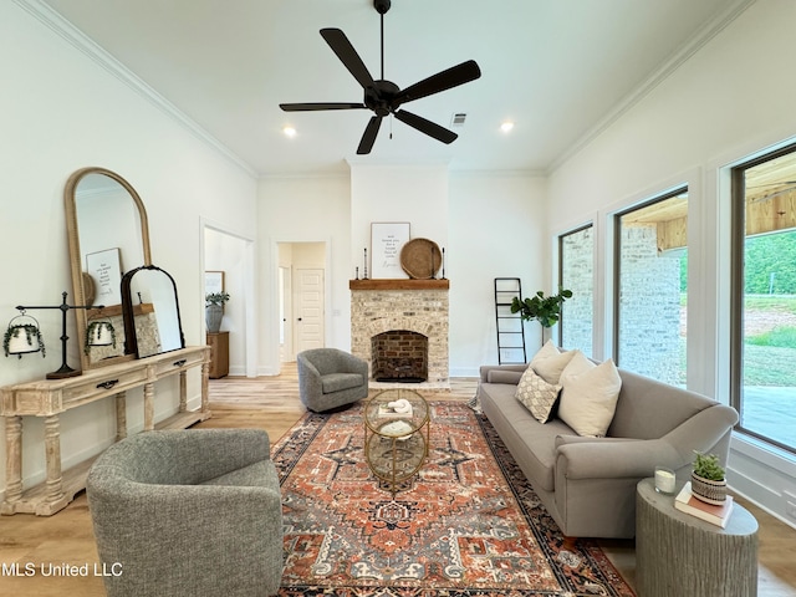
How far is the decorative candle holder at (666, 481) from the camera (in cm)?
149.5
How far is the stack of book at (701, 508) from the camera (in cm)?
134.3
